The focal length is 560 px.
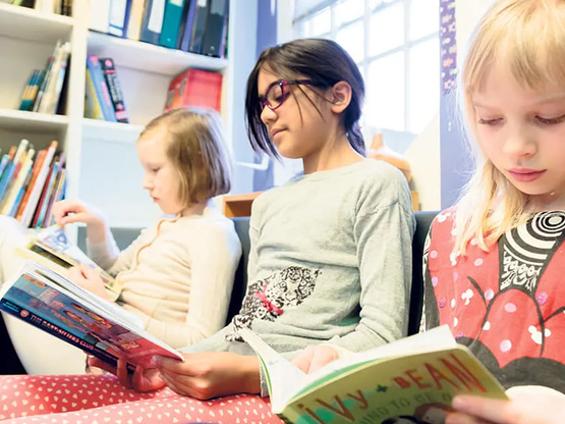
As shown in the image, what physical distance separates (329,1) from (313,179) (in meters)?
1.71

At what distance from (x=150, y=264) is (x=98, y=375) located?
352mm

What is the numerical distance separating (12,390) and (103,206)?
5.24 ft

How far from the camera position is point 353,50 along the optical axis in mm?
2411

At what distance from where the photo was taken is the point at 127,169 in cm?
241

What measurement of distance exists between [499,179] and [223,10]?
6.01ft

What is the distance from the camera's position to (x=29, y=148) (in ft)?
6.45

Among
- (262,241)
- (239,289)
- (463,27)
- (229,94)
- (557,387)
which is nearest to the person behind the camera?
(557,387)

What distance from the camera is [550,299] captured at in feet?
1.91

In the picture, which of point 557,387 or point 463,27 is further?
point 463,27

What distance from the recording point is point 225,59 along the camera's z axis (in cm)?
232

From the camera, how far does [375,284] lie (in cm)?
81

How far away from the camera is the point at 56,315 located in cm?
77

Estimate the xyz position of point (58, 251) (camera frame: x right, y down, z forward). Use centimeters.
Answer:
(-50, 9, 125)

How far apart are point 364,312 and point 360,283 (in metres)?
0.07

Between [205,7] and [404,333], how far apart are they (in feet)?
6.04

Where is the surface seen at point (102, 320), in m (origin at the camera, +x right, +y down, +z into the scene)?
(-0.24, 0.14, 0.73)

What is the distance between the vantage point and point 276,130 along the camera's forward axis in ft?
3.36

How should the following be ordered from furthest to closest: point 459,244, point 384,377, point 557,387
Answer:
1. point 459,244
2. point 557,387
3. point 384,377

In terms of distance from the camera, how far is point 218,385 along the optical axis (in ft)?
2.49

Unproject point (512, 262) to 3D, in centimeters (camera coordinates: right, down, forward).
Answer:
(27, 6, 64)

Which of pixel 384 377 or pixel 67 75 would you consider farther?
pixel 67 75

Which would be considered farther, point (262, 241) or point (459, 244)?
point (262, 241)
